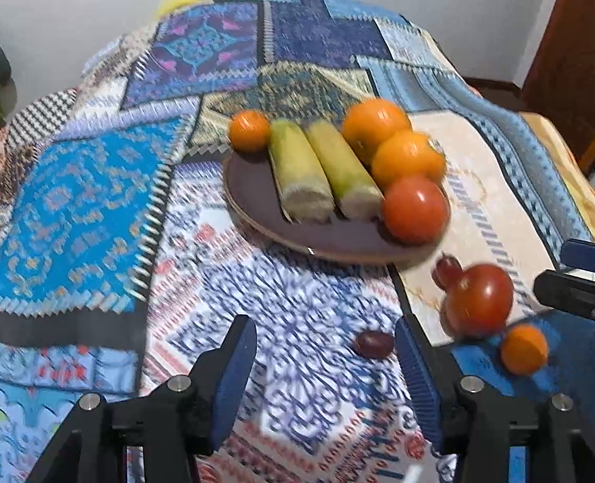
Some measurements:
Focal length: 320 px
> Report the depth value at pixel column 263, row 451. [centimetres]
Pixel column 263, row 451 sits about 13.4 centimetres away.
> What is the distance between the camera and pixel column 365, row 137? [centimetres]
Looks like 26.9 centimetres.
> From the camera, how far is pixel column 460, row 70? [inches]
Pixel column 460, row 70 sits about 63.5 inches away.
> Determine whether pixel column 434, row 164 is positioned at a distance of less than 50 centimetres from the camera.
Yes.
